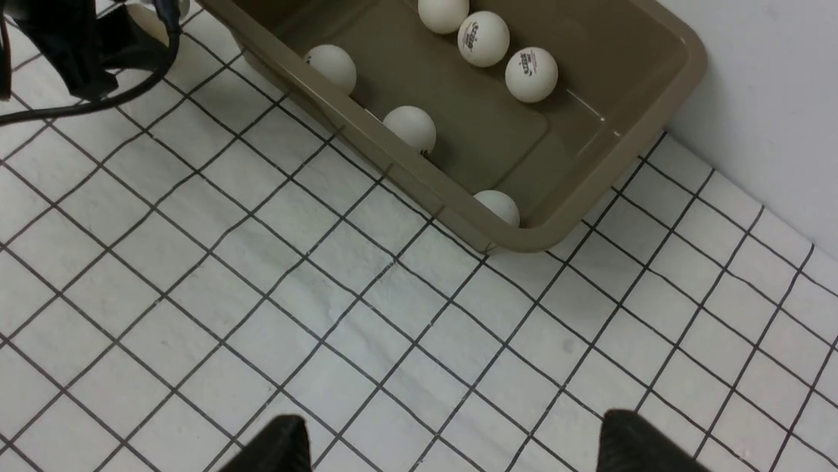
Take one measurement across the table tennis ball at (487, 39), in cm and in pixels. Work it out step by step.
Actual size ~ 4.0 cm
Edges: (457, 39), (509, 39)
Apparent size = 509 - 457 = 52 px
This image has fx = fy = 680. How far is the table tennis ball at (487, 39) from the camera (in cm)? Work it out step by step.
Depth = focal length * actual size / apparent size = 680 * 4.0 / 52 = 52.3 cm
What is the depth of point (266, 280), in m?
0.461
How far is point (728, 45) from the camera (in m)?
0.483
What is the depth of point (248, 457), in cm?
9.7
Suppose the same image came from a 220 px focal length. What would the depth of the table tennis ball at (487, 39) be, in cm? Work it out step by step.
Depth = focal length * actual size / apparent size = 220 * 4.0 / 52 = 16.9 cm
